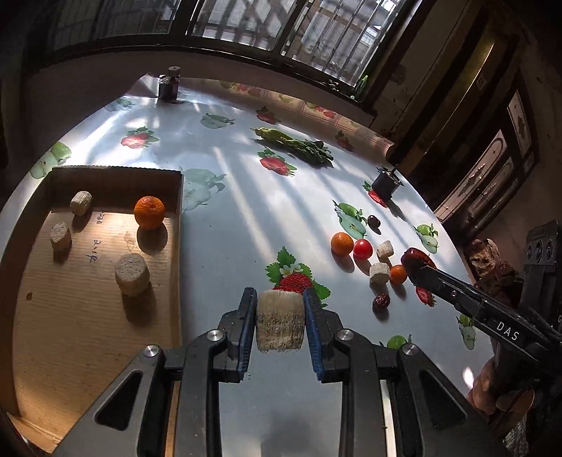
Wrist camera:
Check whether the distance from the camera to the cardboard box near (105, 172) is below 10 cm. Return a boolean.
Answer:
false
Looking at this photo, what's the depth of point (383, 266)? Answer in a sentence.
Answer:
Point (383, 266) lies at roughly 27.8 cm from the camera.
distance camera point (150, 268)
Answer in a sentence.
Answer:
The distance between the lens and point (150, 268) is 18.1 cm.
